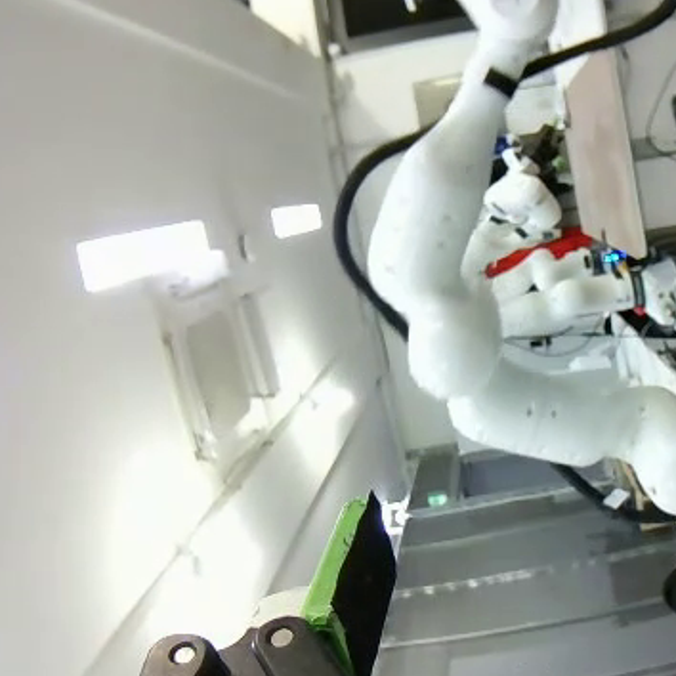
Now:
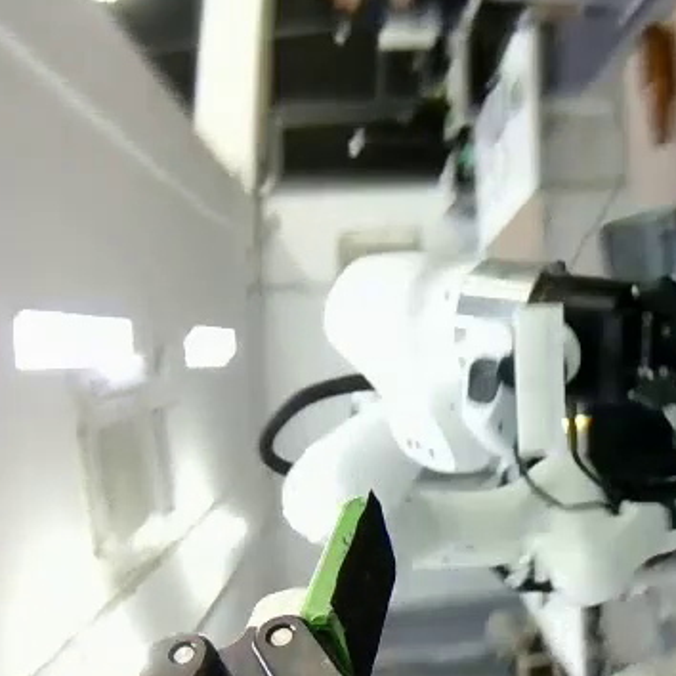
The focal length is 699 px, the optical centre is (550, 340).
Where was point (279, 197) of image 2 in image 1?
[349, 55]
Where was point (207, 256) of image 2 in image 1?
[280, 130]
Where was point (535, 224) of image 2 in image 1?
[608, 71]
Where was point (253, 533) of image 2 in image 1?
[363, 394]
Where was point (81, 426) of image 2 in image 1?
[164, 332]
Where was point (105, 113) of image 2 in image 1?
[142, 17]
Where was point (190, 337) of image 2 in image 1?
[274, 212]
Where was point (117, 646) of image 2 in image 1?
[229, 545]
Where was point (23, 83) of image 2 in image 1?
[42, 14]
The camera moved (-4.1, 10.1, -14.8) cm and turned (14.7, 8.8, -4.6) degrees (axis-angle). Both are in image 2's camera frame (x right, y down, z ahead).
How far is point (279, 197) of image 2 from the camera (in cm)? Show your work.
In image 1: (349, 55)
Lens distortion: too large to triangulate
Depth by eye ~ 608.2 cm
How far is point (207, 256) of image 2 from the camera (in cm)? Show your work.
In image 1: (280, 130)
Lens distortion: too large to triangulate
Depth by eye ~ 431.9 cm
